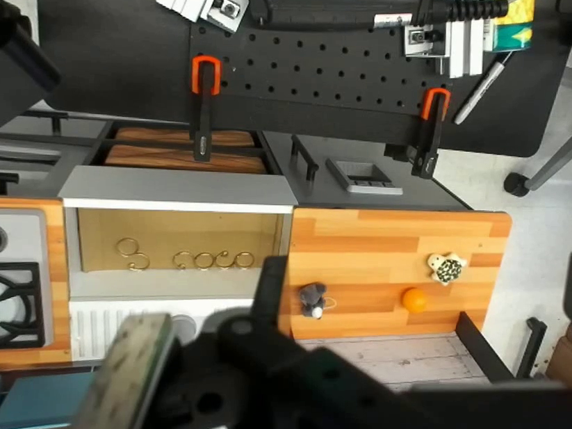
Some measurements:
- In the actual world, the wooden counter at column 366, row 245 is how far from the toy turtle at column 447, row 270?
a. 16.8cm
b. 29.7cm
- a
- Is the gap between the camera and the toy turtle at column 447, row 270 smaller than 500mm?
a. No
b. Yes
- a
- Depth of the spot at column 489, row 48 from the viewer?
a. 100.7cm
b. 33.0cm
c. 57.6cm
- c
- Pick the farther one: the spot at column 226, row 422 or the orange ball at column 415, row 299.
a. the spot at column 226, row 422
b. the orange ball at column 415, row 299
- b
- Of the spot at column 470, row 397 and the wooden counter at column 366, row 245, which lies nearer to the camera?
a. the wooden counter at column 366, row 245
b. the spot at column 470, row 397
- b
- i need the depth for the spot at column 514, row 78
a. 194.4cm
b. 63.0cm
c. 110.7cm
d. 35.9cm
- b
